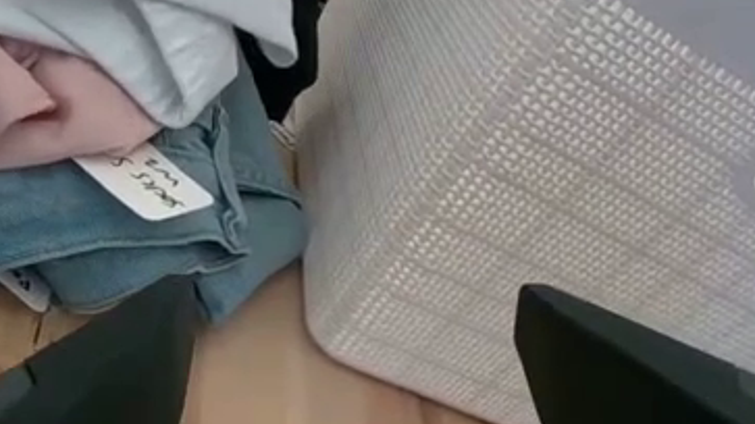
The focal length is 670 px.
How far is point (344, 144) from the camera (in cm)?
36.4
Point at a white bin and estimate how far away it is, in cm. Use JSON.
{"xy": [600, 127], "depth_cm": 23.8}
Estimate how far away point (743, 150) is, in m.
0.238
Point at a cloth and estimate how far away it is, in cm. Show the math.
Position in the image: (30, 109)
Edges: (32, 45), (44, 163)
Size in pixels = √((44 - 32)² + (163 - 45)²) = 119 px
Real size ≈ 4.1 cm
Distance = focal length × real size / size in pixels = 670 × 4.1 / 119 = 23.1 cm
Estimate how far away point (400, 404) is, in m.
0.324
